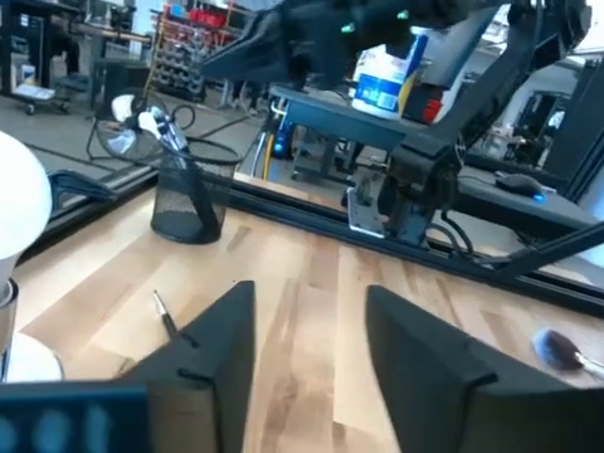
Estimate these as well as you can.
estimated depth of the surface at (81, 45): 375 centimetres
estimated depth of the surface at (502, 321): 48 centimetres
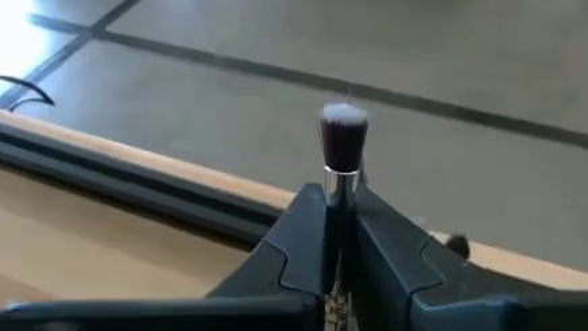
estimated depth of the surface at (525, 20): 193 centimetres
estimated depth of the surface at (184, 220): 24 centimetres
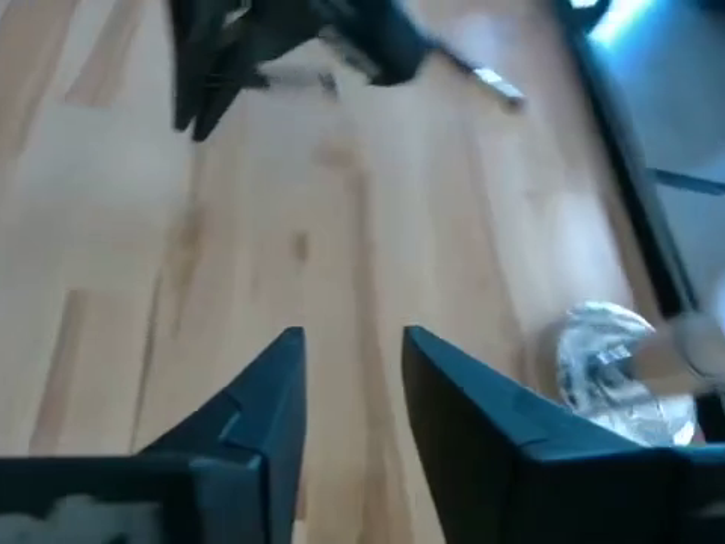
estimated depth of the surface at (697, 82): 242 centimetres
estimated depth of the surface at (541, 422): 7 centimetres
